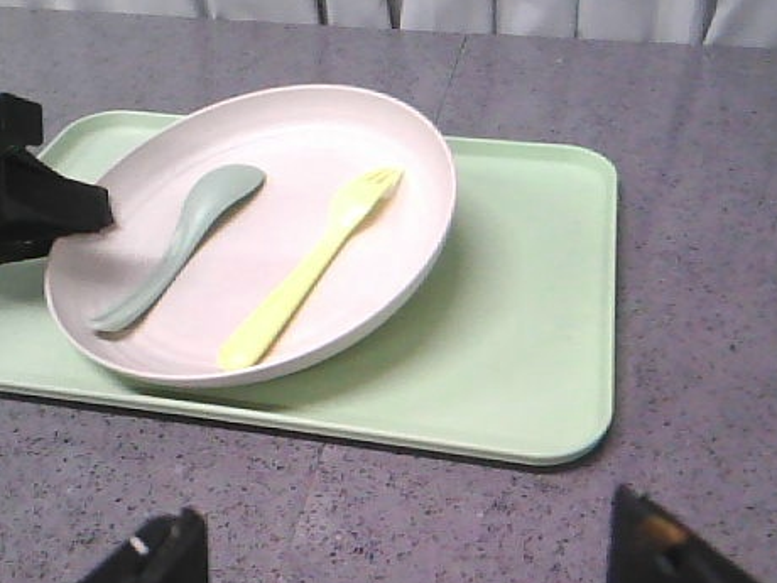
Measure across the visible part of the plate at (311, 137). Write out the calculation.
True size ≈ 23.3 cm
Edge pixels: (82, 352), (431, 124)
Size in pixels = √((431 − 82)² + (352 − 124)²) = 417 px
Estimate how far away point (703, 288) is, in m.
0.46
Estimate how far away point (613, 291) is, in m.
0.44
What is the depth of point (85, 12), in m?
0.78
